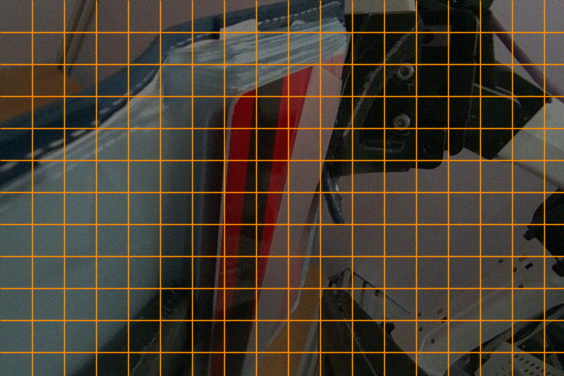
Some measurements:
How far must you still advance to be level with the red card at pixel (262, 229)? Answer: 0.5 cm
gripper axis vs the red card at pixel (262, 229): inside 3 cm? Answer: yes
